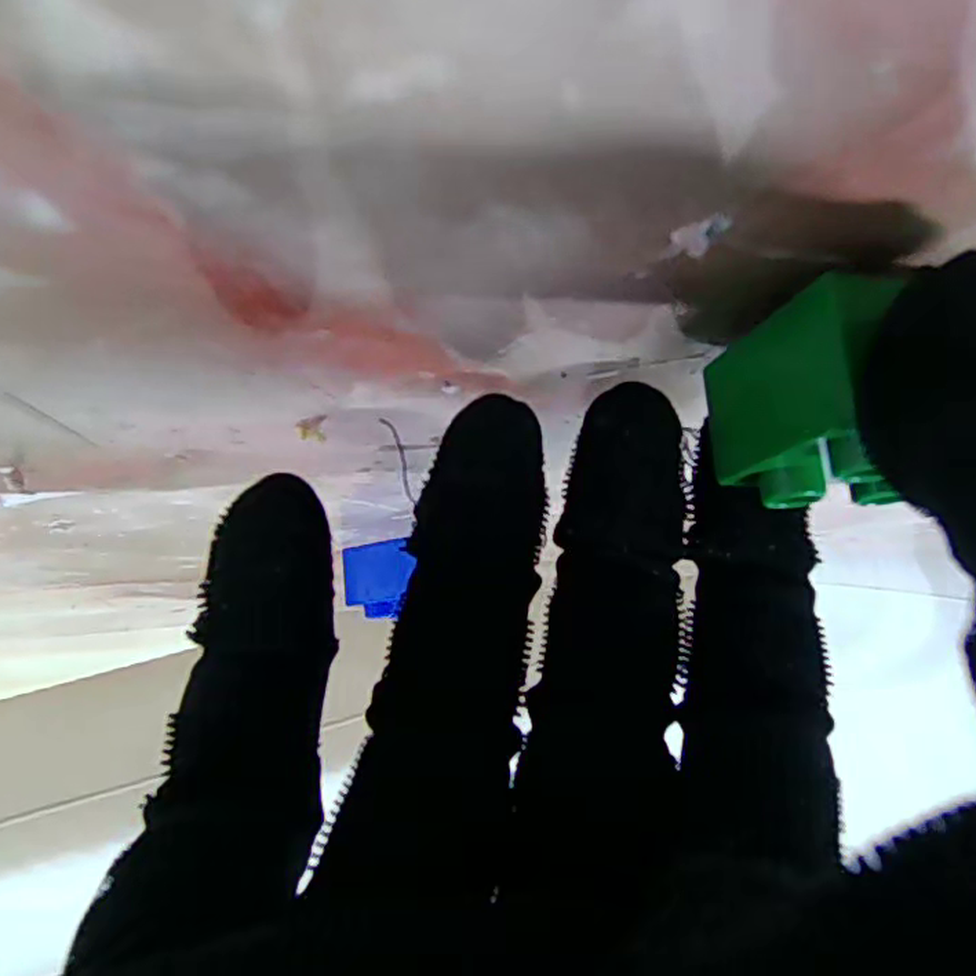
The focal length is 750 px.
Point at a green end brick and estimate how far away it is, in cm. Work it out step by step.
Position in the image: (780, 378)
Opposite edges: (800, 507), (805, 289)
Apparent size = sqrt((805 - 800)**2 + (507 - 289)**2) = 218 px
True size ~ 3.0 cm
Depth = focal length * true size / apparent size = 750 * 3.0 / 218 = 10.3 cm
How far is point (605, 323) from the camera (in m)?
0.105
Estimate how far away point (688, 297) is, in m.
0.100
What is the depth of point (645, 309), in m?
0.101
